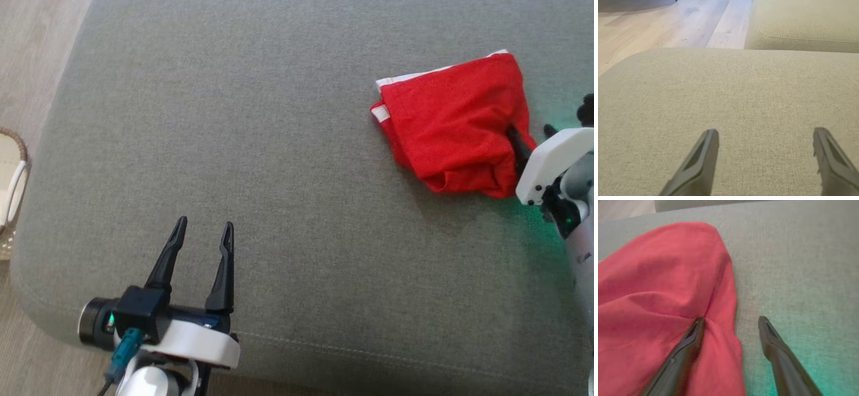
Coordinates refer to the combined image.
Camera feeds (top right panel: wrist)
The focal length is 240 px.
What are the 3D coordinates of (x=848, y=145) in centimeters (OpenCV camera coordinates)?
(12.3, 4.9, 23.1)

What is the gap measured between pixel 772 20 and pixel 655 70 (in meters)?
0.427

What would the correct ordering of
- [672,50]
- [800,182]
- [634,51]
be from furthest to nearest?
[634,51] → [672,50] → [800,182]

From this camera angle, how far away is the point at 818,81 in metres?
0.337

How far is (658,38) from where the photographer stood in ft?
5.163

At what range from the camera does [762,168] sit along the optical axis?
0.217 metres

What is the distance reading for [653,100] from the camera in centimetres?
32.4

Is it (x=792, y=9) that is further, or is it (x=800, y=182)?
(x=792, y=9)

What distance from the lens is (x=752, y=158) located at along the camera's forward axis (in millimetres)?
228

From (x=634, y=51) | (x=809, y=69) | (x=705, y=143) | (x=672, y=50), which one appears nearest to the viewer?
(x=705, y=143)

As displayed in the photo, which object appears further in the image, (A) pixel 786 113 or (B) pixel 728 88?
(B) pixel 728 88

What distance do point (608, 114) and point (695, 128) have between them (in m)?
0.116

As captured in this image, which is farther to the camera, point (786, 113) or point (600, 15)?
point (600, 15)

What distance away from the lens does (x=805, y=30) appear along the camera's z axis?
0.642 meters

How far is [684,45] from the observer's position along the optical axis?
148.3cm

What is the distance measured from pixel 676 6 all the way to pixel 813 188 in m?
2.259

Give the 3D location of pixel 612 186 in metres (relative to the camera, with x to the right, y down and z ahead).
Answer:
(-0.100, 0.077, 0.218)

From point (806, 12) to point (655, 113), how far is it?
60.1 cm

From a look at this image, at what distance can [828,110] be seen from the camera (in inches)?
10.90

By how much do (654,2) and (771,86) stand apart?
7.407ft

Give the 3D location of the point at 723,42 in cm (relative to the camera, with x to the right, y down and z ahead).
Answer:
(-2.5, -34.1, 152.1)

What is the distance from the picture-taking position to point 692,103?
1.015ft
